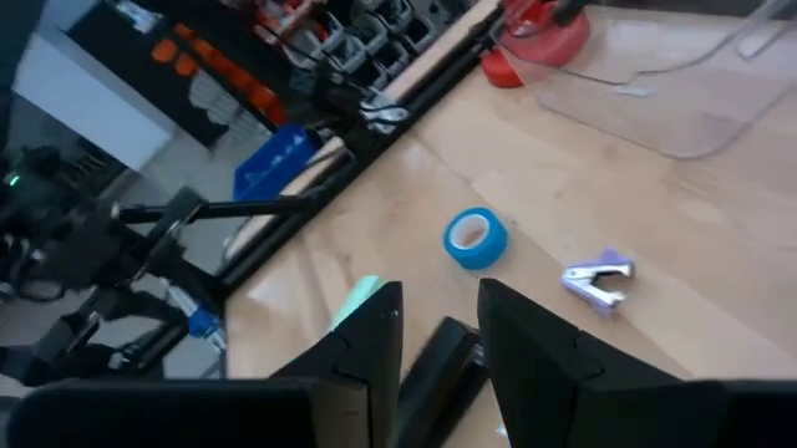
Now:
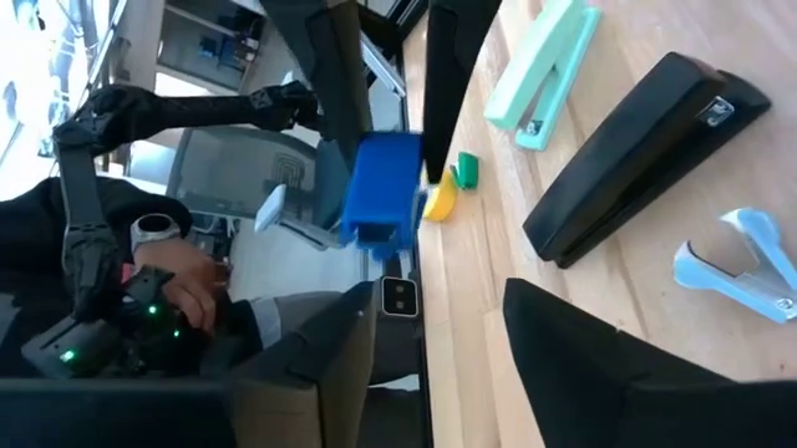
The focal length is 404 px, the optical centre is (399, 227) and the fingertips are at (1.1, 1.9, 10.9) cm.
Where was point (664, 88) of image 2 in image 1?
[445, 344]
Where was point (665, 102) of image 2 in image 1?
[447, 352]
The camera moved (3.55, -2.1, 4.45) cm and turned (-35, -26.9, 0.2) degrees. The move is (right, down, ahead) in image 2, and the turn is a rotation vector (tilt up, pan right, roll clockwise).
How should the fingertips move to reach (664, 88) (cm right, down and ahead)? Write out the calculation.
Match in image 1: (445, 344)
Lens distortion: small, but there's too little parallax to triangulate reliably
Depth ≈ 21.3 cm
Right of the camera ≈ 14.2 cm
Down from the camera ≈ -7.4 cm
Offset = (right, down, depth) - fingertips = (14.2, -7.4, 21.3) - (1.1, 1.9, 10.9) = (13.1, -9.3, 10.4) cm
If I closed now, would that point be between the fingertips? no
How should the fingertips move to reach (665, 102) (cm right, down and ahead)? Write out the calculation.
Match in image 1: (447, 352)
Lens distortion: small, but there's too little parallax to triangulate reliably
Depth ≈ 21.2 cm
Right of the camera ≈ 14.2 cm
Down from the camera ≈ -6.6 cm
Offset = (right, down, depth) - fingertips = (14.2, -6.6, 21.2) - (1.1, 1.9, 10.9) = (13.1, -8.5, 10.3) cm
If I closed now, would that point be between the fingertips? no
